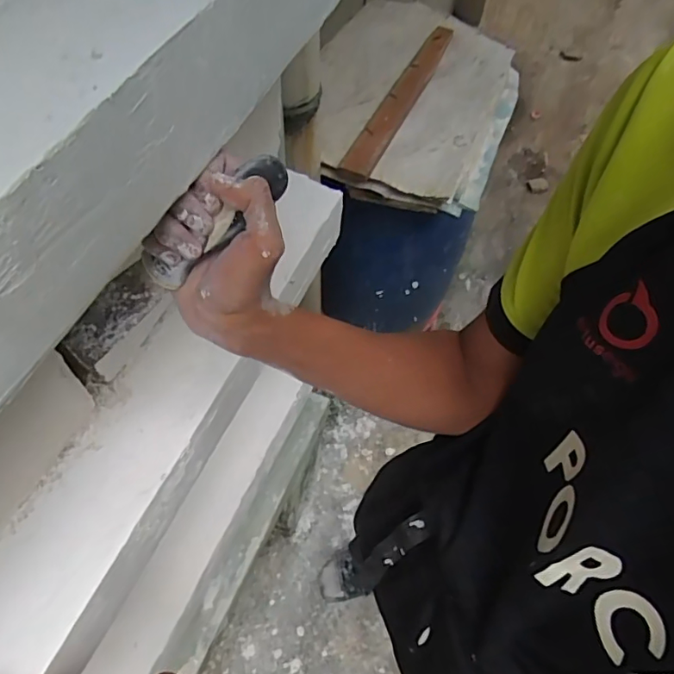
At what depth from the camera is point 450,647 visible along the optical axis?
42.3 cm

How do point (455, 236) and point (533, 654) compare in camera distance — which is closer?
point (533, 654)

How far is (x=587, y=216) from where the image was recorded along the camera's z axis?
29.8cm

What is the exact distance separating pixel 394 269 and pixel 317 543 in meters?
0.743

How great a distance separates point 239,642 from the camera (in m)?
1.259

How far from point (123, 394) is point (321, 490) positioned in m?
1.074

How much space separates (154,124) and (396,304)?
43.55 inches

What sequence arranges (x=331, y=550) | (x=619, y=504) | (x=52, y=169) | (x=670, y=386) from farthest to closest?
(x=331, y=550), (x=619, y=504), (x=670, y=386), (x=52, y=169)

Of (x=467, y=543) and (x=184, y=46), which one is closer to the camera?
(x=184, y=46)

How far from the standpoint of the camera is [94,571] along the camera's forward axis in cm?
38.2

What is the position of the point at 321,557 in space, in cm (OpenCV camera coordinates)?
(-3.9, 57.3, 136.4)

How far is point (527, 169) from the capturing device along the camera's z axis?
7.166 feet

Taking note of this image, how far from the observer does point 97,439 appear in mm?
430

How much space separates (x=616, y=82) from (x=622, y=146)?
8.534 ft

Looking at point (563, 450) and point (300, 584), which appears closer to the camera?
point (563, 450)

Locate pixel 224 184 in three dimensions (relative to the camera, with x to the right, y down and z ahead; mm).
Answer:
(-64, -87, 300)

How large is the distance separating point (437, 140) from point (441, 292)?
502 mm

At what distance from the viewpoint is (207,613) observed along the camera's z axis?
2.802 ft

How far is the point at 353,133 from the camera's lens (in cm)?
98.7

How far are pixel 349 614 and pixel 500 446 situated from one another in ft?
3.573

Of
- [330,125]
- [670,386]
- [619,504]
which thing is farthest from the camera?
[330,125]

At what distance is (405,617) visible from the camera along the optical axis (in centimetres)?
47.6

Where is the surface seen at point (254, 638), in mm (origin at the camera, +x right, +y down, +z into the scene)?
(-199, 729, 1269)
